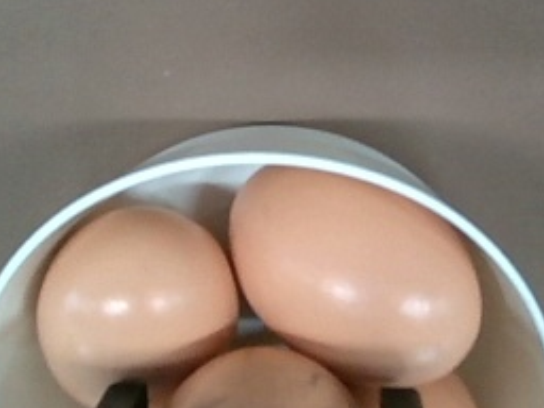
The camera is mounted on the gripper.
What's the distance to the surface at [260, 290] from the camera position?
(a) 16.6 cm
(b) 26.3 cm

(a)

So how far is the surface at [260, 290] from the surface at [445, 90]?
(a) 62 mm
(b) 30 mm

(a)

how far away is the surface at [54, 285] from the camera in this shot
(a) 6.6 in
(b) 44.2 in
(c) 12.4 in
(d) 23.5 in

(a)

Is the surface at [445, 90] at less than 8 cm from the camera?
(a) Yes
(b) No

(b)

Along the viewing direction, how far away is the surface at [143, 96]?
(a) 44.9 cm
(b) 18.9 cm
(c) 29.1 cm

(b)

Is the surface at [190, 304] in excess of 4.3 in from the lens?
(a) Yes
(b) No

(a)

